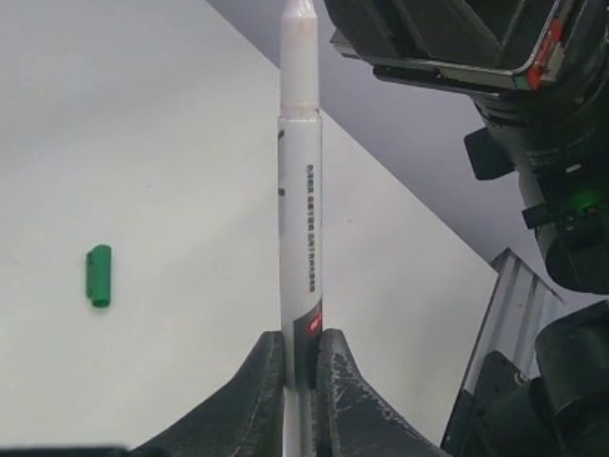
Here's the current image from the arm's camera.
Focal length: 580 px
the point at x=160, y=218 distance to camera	42.7 centimetres
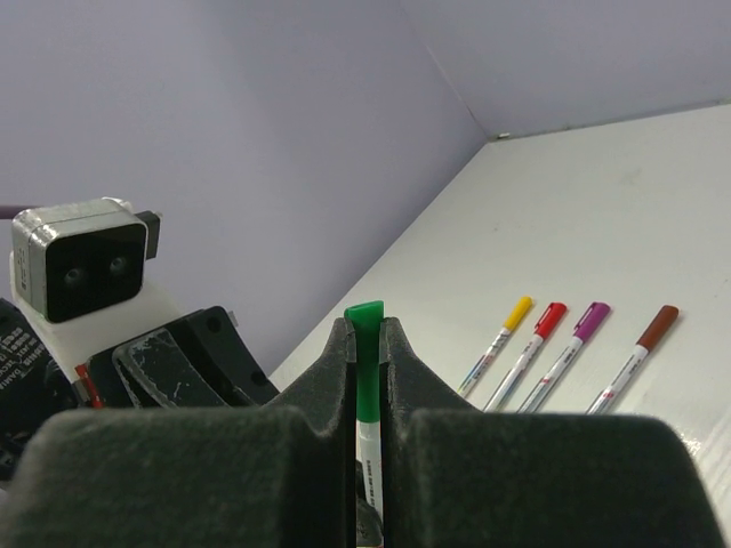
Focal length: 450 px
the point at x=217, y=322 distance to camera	20.9 centimetres
